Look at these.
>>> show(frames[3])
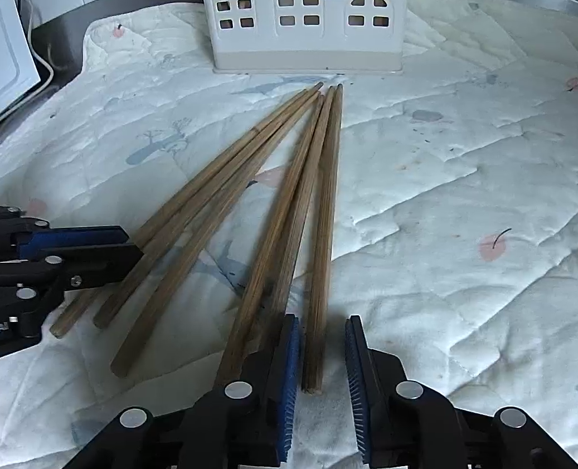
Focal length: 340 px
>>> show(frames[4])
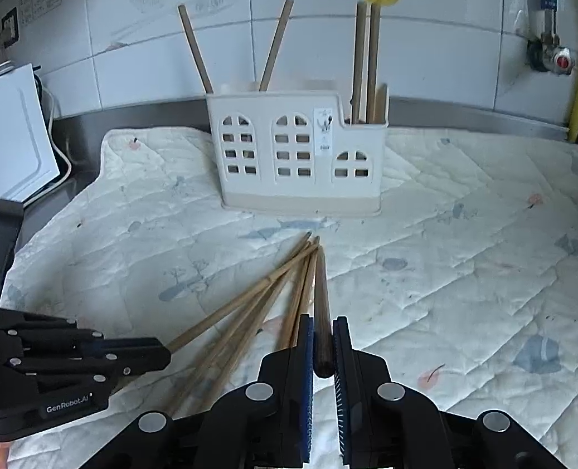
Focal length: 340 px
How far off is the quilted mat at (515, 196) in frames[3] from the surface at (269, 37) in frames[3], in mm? 246
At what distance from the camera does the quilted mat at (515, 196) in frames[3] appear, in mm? 163
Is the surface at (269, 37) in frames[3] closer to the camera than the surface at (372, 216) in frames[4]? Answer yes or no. Yes
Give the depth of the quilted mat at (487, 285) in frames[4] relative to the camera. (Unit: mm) 269
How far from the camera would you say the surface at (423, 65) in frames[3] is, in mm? 298
